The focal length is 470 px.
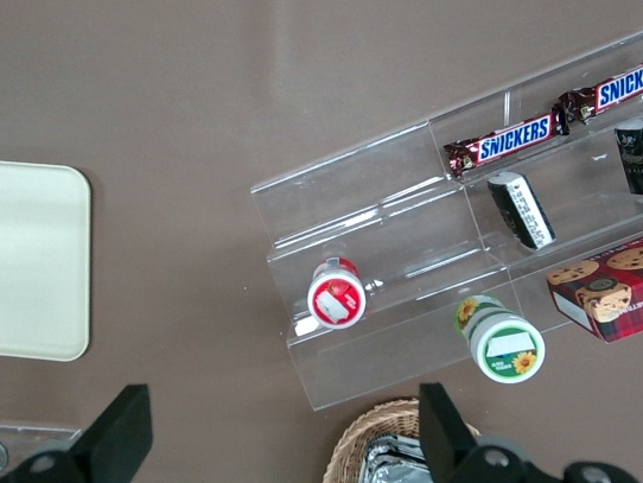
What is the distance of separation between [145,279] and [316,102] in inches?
12.20

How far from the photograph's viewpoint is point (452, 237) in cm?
58.0

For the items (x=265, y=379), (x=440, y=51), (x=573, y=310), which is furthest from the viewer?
(x=265, y=379)

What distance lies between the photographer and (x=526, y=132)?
1.553 ft

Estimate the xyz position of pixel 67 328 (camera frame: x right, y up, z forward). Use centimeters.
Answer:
(-33.2, -11.3, 61.9)

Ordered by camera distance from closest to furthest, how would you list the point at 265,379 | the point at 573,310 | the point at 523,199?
the point at 573,310 → the point at 523,199 → the point at 265,379

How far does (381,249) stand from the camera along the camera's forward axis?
583 mm

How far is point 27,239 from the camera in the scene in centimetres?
60.2

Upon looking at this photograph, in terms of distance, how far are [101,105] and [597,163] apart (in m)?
0.596

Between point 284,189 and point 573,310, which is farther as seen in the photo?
point 284,189

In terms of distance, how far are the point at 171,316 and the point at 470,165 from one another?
0.409 metres

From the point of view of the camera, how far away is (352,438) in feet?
1.946

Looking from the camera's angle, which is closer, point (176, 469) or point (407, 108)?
point (407, 108)

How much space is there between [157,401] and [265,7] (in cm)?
51.5

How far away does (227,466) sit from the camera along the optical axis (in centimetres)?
64.6

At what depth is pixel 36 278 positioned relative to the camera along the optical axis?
24.03 inches

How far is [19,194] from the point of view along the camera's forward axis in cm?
59.3

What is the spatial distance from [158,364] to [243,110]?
1.135 ft

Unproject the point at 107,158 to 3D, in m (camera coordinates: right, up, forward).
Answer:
(-0.264, 0.103, 0.579)

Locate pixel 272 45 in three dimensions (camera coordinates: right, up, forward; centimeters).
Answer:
(-5.8, 23.1, 54.7)

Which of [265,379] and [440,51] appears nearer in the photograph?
[440,51]

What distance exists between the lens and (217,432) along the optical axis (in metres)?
0.637

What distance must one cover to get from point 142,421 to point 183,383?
0.523 meters
